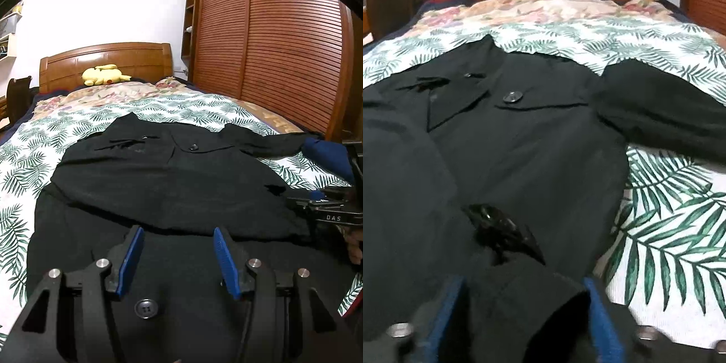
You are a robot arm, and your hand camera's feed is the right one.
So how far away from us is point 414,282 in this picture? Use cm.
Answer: It's roughly 12.7 cm from the lens.
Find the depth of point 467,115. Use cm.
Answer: Roughly 31.4 cm.
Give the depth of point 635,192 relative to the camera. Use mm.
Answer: That's 211 mm.
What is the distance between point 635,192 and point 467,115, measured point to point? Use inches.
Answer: I'd say 8.4 in.
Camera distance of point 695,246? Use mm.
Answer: The depth is 161 mm.
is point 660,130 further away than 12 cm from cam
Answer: yes
